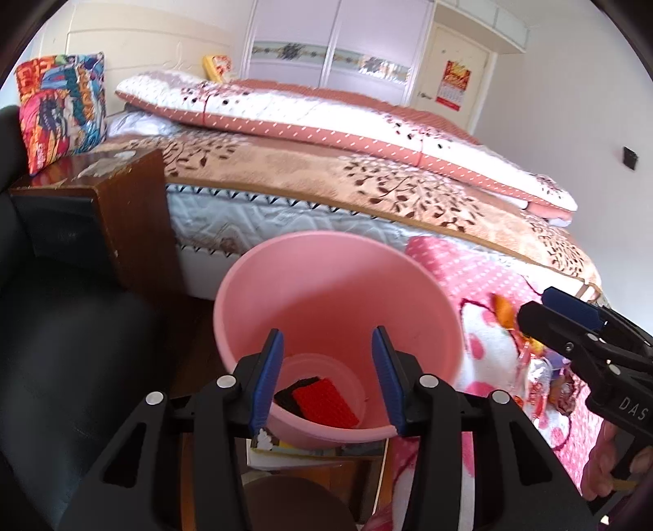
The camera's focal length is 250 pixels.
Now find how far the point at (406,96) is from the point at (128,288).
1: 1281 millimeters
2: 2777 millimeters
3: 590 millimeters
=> 2
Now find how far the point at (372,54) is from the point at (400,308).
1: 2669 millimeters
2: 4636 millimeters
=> 1
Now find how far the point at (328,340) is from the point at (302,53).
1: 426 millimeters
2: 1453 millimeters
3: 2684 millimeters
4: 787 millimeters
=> 3
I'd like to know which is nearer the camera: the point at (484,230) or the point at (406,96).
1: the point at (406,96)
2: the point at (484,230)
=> 2
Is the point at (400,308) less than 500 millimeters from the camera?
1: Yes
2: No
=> 1
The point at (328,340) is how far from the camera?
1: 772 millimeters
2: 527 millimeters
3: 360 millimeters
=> 3
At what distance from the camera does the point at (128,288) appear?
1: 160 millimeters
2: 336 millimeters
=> 2
